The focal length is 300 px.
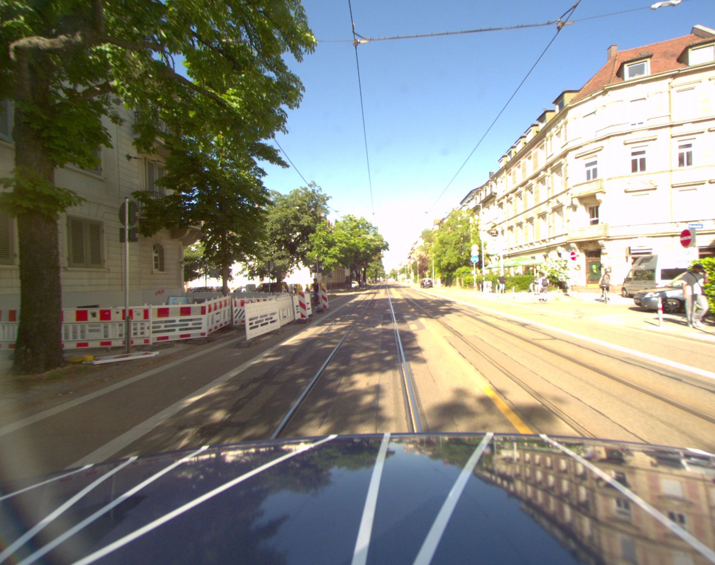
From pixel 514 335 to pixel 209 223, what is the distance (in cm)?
1221

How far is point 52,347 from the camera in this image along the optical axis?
595cm

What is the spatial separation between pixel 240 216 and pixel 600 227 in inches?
984

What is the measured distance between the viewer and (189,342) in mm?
8829

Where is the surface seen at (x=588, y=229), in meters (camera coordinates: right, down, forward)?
(17.88, -4.09, 21.50)

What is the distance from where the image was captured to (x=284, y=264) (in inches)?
1343

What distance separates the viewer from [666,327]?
27.7 ft

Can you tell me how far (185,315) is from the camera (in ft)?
28.7

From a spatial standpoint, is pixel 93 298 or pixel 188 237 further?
pixel 188 237

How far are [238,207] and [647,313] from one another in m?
16.9

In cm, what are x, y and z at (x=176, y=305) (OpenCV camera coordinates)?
(-877, 112, 1601)

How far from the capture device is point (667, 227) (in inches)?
763

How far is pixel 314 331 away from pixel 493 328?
5993mm

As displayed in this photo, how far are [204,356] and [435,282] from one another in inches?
2238

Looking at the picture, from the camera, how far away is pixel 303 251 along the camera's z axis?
35.7 m

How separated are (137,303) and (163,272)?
2369 millimetres

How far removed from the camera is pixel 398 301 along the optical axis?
73.8 ft

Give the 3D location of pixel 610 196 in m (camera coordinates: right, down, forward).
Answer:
(19.30, -6.54, 21.02)

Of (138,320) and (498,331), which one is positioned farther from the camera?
(498,331)

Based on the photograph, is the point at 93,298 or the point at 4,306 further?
the point at 93,298

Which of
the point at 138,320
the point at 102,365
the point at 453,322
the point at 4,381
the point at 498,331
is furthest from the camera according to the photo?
the point at 453,322

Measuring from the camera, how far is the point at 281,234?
113 ft

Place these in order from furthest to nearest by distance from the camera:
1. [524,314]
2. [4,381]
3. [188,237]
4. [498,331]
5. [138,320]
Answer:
[188,237] → [524,314] → [498,331] → [138,320] → [4,381]
